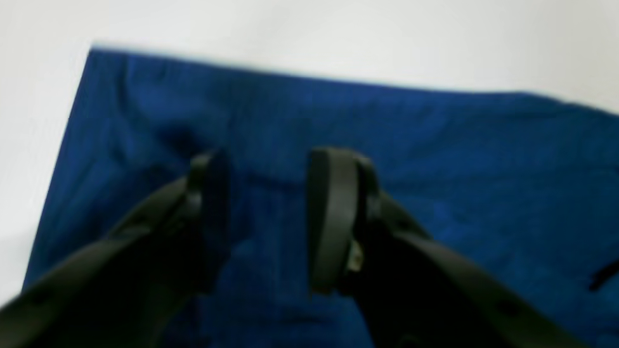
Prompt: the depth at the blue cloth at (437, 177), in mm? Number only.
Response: 231

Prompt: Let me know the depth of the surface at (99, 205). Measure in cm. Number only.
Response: 14.6

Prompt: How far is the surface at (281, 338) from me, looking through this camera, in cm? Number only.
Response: 18.9

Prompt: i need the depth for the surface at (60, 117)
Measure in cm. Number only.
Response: 13.9

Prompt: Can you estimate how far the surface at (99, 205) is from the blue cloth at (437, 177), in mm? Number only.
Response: 196

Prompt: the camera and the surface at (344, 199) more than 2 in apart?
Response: Yes.

